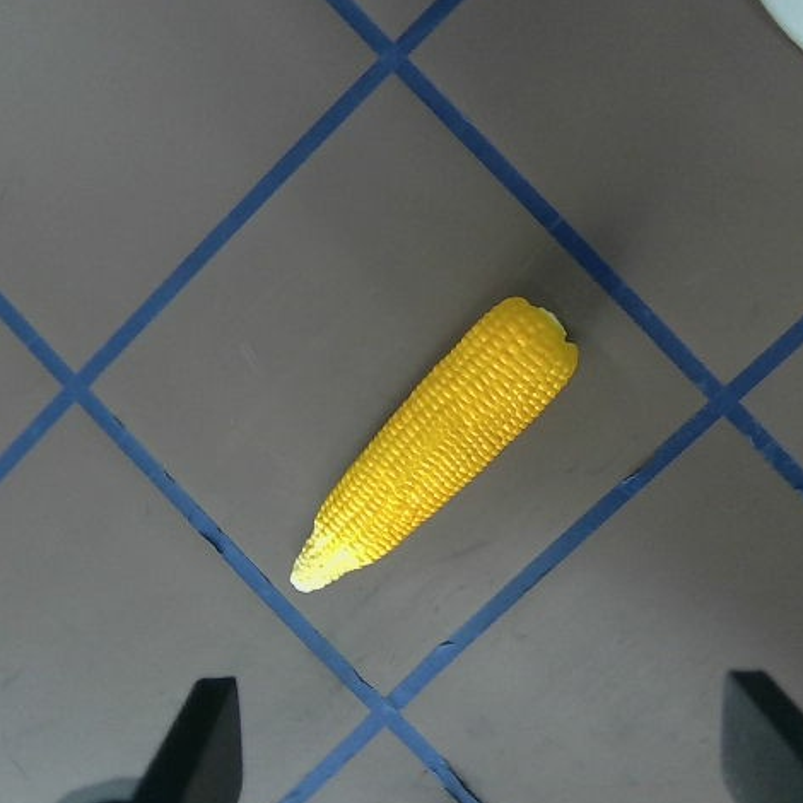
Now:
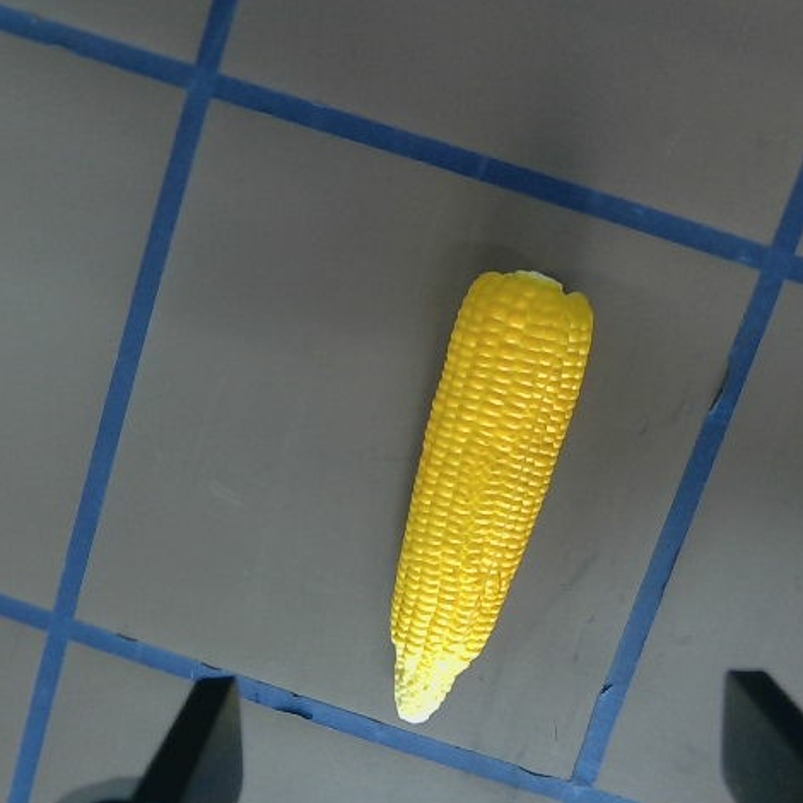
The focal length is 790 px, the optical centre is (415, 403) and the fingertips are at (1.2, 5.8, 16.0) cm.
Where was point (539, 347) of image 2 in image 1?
[527, 365]
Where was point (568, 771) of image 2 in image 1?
[386, 690]
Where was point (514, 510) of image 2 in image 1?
[451, 470]
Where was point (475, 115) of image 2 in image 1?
[570, 186]
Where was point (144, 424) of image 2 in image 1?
[218, 275]
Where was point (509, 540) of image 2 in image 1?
[436, 490]
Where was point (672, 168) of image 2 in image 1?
[686, 296]
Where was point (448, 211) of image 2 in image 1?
[515, 241]
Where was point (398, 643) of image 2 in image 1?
[319, 524]
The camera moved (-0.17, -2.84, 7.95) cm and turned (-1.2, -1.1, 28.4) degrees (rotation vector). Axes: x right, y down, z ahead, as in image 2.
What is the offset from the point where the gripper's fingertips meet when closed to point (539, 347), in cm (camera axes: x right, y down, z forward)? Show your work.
Match in image 1: (527, 365)
Lens distortion: small
Without the rotation = (527, 365) rotated by (1.2, 1.1, -28.4) degrees = (506, 296)
Shift in y = 296 - 347 = -51 px
Pixels from centre = 296 - 403 = -107 px
Depth = (focal length * move down - pixels from centre * move ahead) / shift = (790 * (-2.84) - (-107) * 7.95) / (-51) = (-2243.6 - (-850.65)) / (-51) = -1392.95 / (-51) = 27.3 cm
Right of the camera = (x - centre x) * depth / focal length = (539 - 415) * 27.3 / 790 = 4.3 cm
Down from the camera = (y - centre y) * depth / focal length = (347 - 403) * 27.3 / 790 = -1.9 cm
Offset = (right, down, depth) - fingertips = (4.3, -1.9, 27.3) - (1.2, 5.8, 16.0) = (3.1, -7.7, 11.3) cm
Would the fingertips close on that exact spot? no
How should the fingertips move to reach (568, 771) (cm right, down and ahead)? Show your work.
Match in image 1: (386, 690)
Lens distortion: small
Without the rotation = (386, 690) rotated by (1.2, 1.1, -28.4) degrees = (536, 648)
Shift in y = 648 - 771 = -123 px
Pixels from centre = 648 - 403 = 245 px
Depth = (focal length * move down - pixels from centre * move ahead) / shift = (790 * (-2.84) - 245 * 7.95) / (-123) = (-2243.6 - 1947.75) / (-123) = -4191.35 / (-123) = 34.1 cm
Right of the camera = (x - centre x) * depth / focal length = (568 - 415) * 34.1 / 790 = 6.6 cm
Down from the camera = (y - centre y) * depth / focal length = (771 - 403) * 34.1 / 790 = 15.9 cm
Offset = (right, down, depth) - fingertips = (6.6, 15.9, 34.1) - (1.2, 5.8, 16.0) = (5.4, 10.1, 18.1) cm
Would the fingertips close on that exact spot? no
